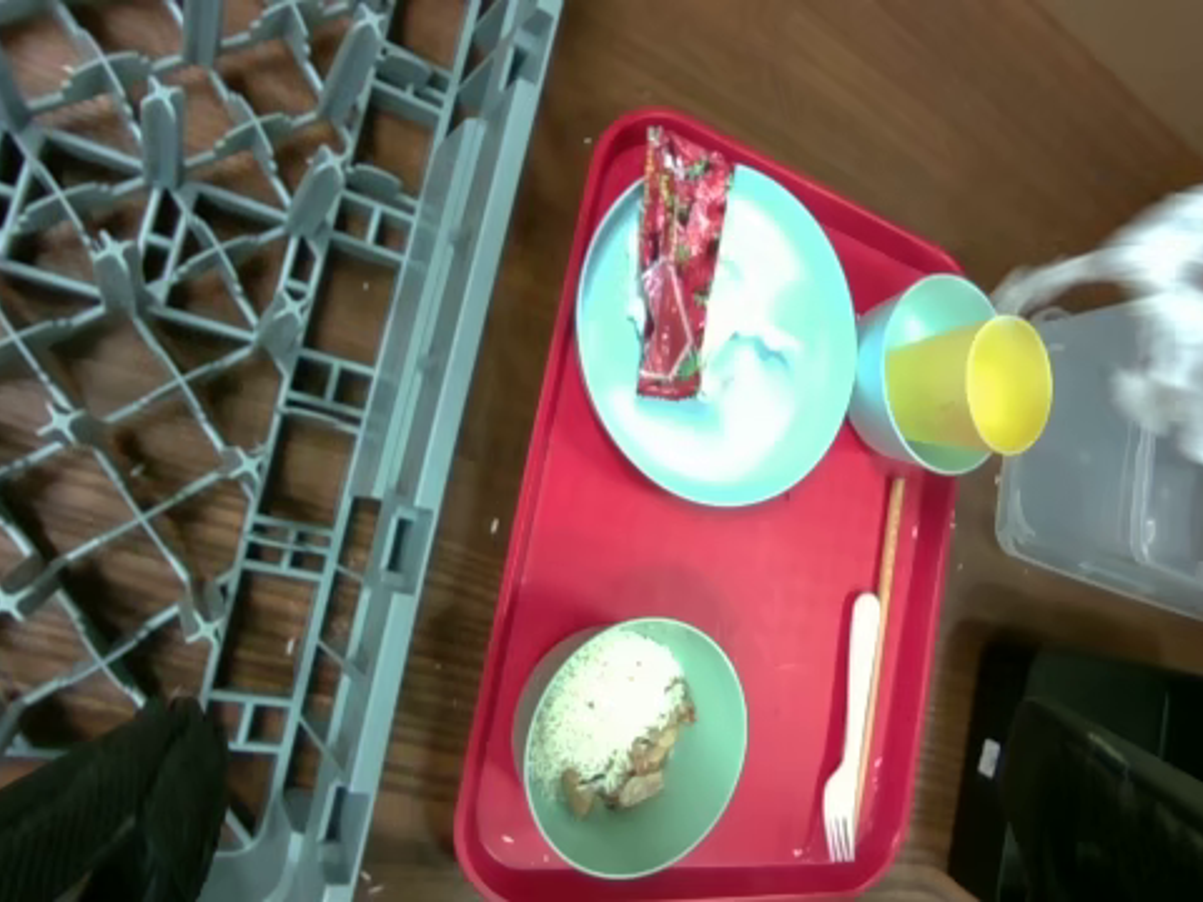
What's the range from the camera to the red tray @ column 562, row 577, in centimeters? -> Close to 41.1 centimeters.
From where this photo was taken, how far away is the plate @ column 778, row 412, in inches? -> Roughly 18.7 inches from the viewpoint.
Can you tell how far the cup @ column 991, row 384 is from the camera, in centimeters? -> Estimated at 43.9 centimeters.
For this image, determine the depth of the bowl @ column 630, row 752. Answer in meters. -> Approximately 0.413 meters.
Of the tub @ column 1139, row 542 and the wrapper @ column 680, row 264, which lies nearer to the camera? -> The nearer one is the wrapper.
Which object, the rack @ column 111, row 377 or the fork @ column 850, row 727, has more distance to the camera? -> That would be the fork.
